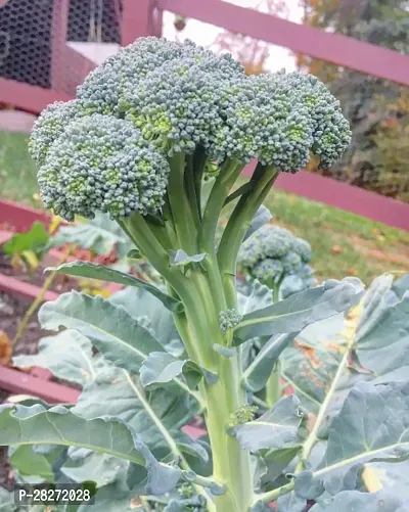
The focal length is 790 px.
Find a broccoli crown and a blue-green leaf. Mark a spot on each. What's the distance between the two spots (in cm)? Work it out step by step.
Broccoli crown: at (174, 120), depth ≈ 35.9 cm
Blue-green leaf: at (116, 278), depth ≈ 39.2 cm
Offset in the image plane ≈ 7.9 cm
Depth offset = 39.2 - 35.9 = 3.3 cm
Total distance = sqrt(offset in the image plane^2 + depth offset^2) = sqrt(7.9^2 + 3.3^2) = 8.6 cm
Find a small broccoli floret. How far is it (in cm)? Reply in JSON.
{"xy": [102, 170], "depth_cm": 36.1}
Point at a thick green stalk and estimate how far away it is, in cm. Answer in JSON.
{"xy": [241, 228], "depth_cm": 40.2}
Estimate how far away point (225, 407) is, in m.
0.417
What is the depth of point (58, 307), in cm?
44.7
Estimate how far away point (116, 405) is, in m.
0.487
